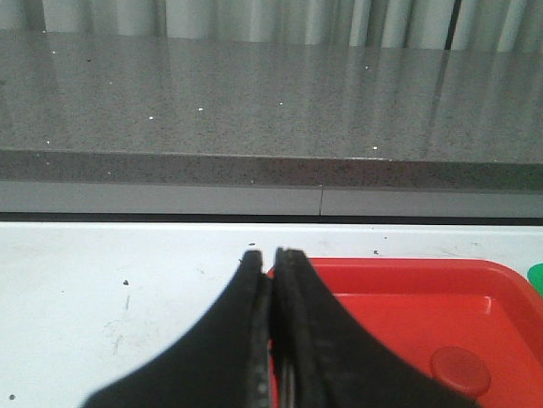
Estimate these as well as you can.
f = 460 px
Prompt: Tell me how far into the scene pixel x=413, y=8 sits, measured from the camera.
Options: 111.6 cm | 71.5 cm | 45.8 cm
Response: 111.6 cm

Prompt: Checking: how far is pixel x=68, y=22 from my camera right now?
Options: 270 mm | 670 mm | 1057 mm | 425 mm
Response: 1057 mm

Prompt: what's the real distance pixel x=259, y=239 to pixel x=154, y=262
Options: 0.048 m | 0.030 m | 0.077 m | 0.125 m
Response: 0.125 m

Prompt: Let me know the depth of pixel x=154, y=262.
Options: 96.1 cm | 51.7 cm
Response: 51.7 cm

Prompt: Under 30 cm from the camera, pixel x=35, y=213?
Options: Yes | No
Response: No

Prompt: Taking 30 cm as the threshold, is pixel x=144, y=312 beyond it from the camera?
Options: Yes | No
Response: Yes

